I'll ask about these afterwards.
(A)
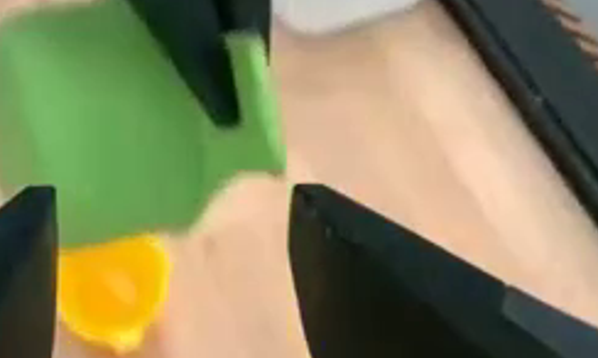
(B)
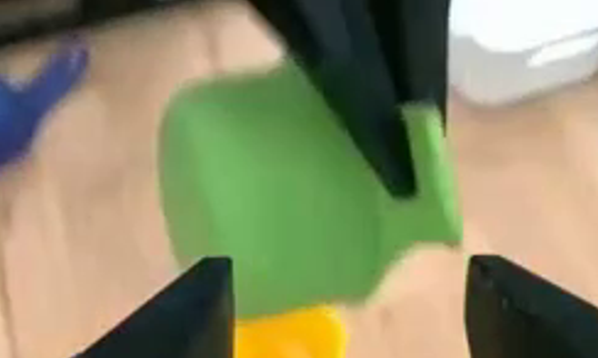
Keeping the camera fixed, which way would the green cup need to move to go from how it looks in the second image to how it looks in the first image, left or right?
Left
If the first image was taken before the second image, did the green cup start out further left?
Yes
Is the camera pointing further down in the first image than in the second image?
Yes
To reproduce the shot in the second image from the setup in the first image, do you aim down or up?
Up
